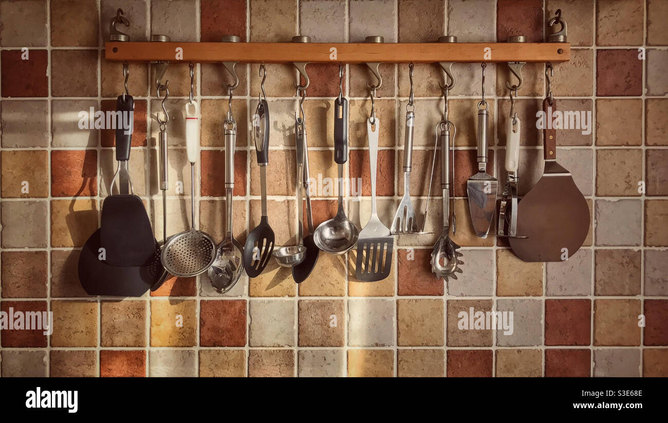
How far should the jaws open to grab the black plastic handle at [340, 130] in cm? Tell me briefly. Just about 2.7 cm.
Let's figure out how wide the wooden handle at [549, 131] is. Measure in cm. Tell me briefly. About 2.6 cm across.
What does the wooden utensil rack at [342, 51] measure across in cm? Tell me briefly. 3.3 cm, roughly.
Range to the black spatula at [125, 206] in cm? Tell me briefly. I'd say 111.6 cm.
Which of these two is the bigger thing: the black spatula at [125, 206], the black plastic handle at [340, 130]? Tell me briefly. The black spatula.
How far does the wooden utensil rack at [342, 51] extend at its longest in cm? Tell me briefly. Roughly 92.2 cm at its longest.
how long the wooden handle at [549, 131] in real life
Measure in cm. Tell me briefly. Roughly 12.3 cm.
